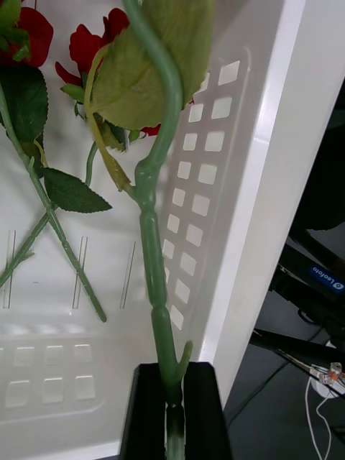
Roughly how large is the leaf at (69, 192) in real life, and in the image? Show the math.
Actual size ≈ 4.4 cm
Edge pixels: (44, 175), (96, 211)
Size in pixels = √((96 - 44)² + (211 - 175)²) = 63 px
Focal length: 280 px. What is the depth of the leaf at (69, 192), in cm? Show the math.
Depth = focal length · actual size / size in pixels = 280 · 4.4 / 63 = 19.6 cm
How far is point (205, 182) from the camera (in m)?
0.225
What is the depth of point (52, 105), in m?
0.226
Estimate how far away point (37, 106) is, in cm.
19.9
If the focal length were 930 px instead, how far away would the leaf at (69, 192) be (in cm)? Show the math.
Depth = focal length · actual size / size in pixels = 930 · 4.4 / 63 = 65.0 cm
